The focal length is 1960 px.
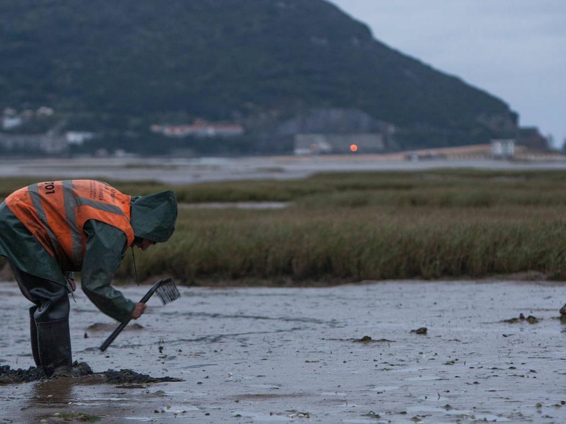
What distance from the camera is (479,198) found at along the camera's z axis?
48119 millimetres

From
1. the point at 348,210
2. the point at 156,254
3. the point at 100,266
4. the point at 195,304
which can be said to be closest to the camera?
the point at 100,266

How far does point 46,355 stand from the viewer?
45.7ft

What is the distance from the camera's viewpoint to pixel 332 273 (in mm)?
27133

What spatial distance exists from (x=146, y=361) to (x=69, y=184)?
3.55 m

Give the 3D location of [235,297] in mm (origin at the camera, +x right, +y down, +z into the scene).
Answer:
(-584, 1043, 23917)

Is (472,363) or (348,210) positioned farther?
(348,210)

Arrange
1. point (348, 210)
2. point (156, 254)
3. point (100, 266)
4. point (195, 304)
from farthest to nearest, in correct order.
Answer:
point (348, 210) → point (156, 254) → point (195, 304) → point (100, 266)

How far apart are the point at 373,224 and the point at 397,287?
4.87 meters

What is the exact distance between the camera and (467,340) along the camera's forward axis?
16.9 meters

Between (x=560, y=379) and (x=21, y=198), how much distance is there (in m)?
3.82

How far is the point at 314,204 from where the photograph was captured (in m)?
48.9

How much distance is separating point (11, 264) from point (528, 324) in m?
6.48

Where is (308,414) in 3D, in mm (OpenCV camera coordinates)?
(155, 1214, 11775)

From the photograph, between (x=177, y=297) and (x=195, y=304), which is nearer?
(x=177, y=297)

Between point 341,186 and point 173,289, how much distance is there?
57.4 m

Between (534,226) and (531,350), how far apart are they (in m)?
12.7

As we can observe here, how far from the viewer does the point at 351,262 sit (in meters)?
26.9

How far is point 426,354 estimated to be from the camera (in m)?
15.6

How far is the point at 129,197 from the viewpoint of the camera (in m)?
13.1

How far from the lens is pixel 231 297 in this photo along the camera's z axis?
2404cm

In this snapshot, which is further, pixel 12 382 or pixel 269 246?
pixel 269 246

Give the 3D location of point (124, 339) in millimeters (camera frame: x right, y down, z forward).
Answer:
(-1481, 1195, 18394)
